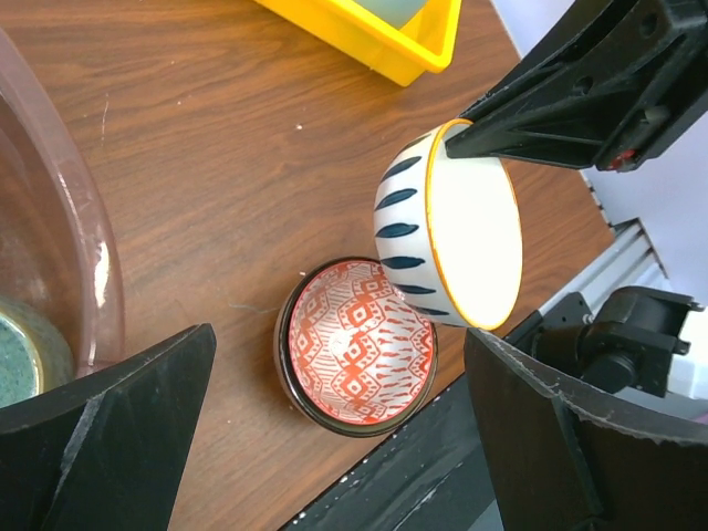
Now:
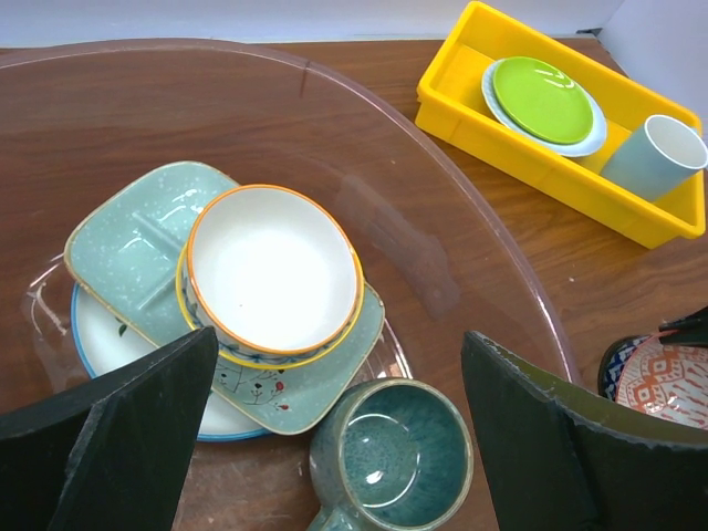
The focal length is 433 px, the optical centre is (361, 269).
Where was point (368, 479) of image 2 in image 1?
out of view
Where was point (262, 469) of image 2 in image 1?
out of view
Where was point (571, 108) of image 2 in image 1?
out of view
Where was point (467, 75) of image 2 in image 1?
out of view
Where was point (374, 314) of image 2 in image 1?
out of view
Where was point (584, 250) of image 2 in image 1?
[321, 89]
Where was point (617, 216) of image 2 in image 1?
[361, 44]
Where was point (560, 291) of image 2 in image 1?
[283, 142]
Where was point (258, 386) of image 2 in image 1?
out of view
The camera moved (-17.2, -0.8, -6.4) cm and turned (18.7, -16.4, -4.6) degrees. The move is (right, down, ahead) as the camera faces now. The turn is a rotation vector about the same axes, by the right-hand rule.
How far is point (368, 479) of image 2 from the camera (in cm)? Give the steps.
Match in image 1: out of view, so can't triangulate
Depth by eye ≈ 32.7 cm
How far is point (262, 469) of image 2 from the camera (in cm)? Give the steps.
Match in image 1: out of view, so can't triangulate
Depth by eye ≈ 32.5 cm
